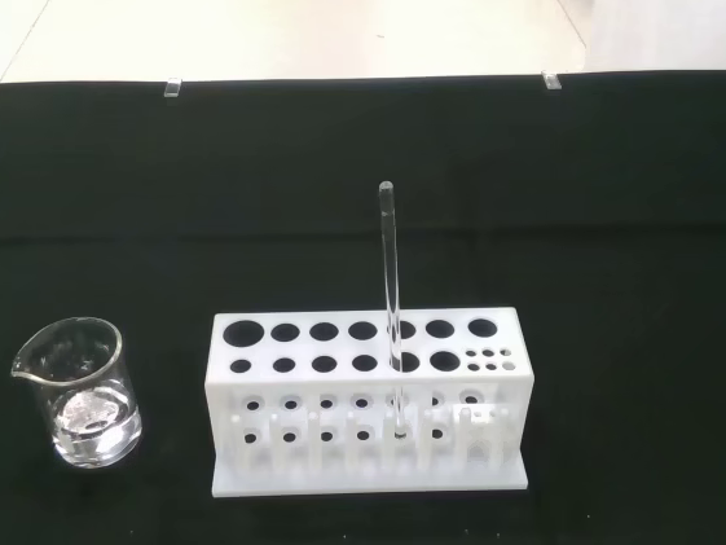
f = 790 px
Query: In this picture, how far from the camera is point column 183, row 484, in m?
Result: Close to 0.578 meters.
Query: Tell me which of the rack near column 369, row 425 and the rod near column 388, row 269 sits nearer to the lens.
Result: Should be the rod.
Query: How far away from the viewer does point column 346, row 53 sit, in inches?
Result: 108.8 inches, roughly.
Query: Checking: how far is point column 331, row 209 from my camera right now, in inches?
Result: About 32.9 inches.
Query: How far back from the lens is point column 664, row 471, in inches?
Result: Roughly 23.3 inches from the viewpoint.
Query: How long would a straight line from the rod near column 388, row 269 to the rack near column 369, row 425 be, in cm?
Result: About 17.3 centimeters apart.
